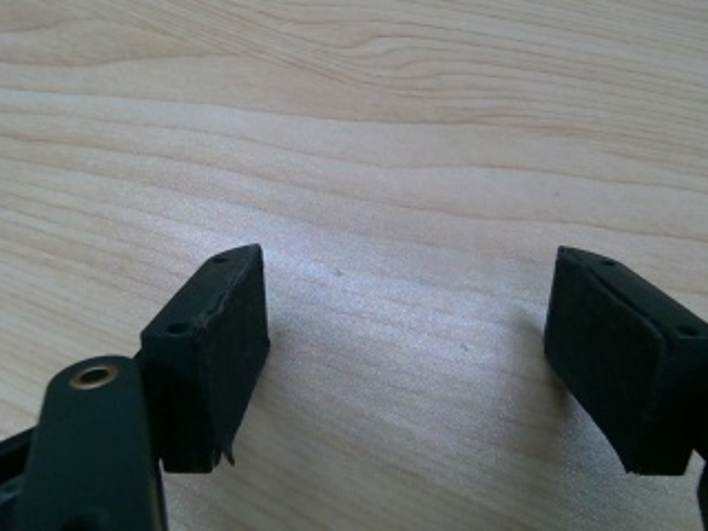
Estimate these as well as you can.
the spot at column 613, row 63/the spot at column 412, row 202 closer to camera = The spot at column 412, row 202.
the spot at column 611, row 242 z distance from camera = 11.7 cm.
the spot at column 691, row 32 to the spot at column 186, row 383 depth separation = 9.1 cm.
